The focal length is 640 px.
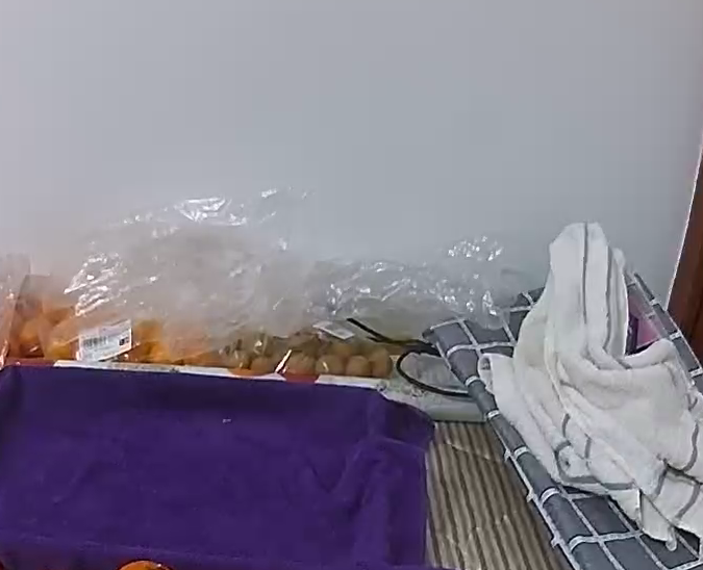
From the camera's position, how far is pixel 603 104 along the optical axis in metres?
0.627

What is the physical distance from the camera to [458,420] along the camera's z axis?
0.552 meters

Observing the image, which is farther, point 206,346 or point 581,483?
point 206,346

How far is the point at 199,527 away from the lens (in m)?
0.403

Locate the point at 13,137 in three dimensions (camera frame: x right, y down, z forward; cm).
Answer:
(-35.2, -17.1, 60.2)

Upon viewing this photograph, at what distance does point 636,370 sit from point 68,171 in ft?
1.856

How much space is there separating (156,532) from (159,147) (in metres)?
0.385

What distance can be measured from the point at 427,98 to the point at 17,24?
0.425m

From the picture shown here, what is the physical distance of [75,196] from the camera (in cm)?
63.1

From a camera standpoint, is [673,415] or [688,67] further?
[688,67]

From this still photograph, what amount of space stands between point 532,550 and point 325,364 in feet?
0.855

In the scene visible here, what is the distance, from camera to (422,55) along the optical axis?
60.3cm

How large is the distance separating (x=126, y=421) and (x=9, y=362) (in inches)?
5.69

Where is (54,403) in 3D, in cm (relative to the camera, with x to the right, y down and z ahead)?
(-25.7, 9.2, 50.6)

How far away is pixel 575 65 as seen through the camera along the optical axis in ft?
2.005

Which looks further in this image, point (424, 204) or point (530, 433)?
point (424, 204)

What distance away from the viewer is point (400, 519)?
0.395 m

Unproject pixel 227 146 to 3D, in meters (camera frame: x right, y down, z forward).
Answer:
(-0.122, -0.142, 0.625)

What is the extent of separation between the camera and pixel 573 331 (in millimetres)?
477

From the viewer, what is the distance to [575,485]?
41.8 centimetres

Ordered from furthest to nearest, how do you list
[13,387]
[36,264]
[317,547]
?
1. [36,264]
2. [13,387]
3. [317,547]

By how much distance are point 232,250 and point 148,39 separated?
232 millimetres

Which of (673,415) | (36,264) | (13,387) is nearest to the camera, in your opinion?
(673,415)
